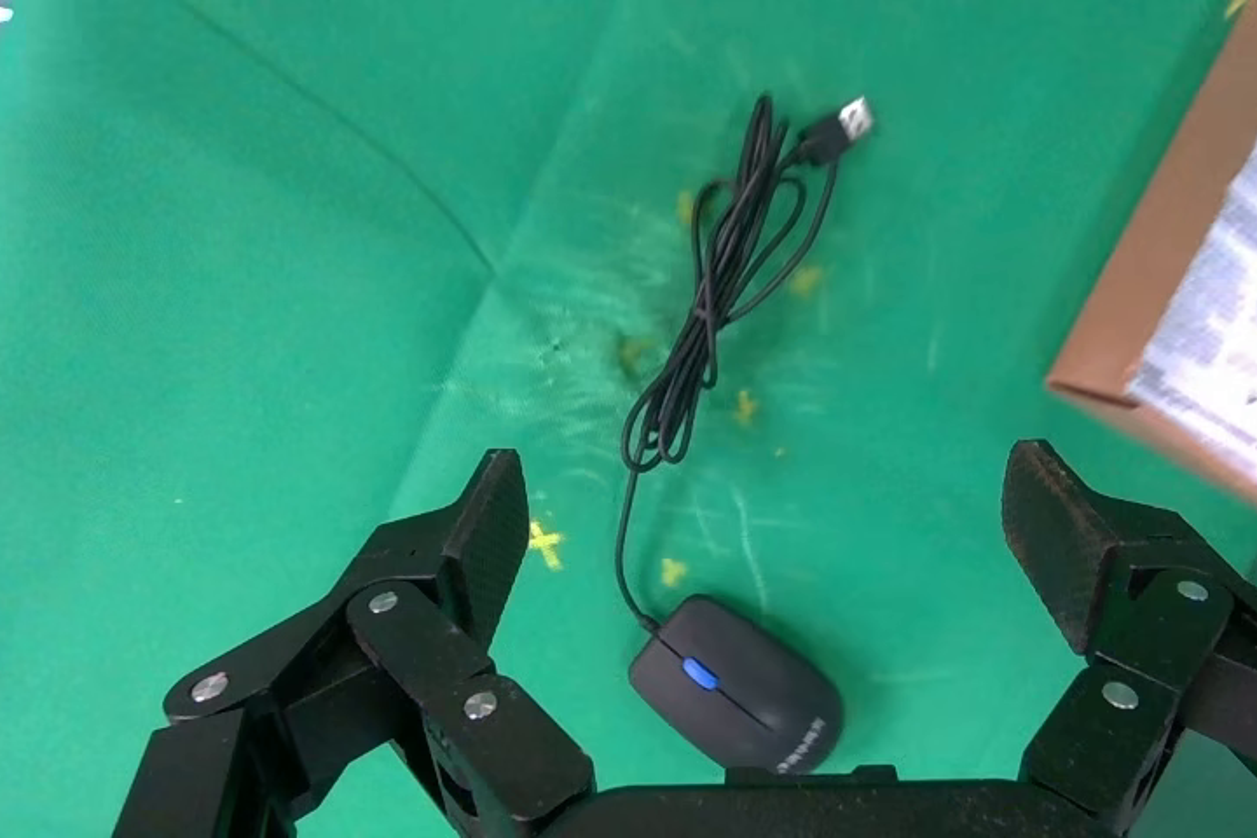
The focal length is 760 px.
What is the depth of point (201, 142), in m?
0.244
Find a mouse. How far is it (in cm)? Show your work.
Pixel: (723, 680)
Edges: (654, 632), (824, 757)
Size in the image = √((824 − 654)² + (757 − 632)²) = 211 px
Physical size ≈ 9.6 cm
Depth = focal length × physical size / size in the image = 760 × 9.6 / 211 = 34.6 cm
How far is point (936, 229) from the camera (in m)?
0.324
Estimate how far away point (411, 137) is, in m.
0.260
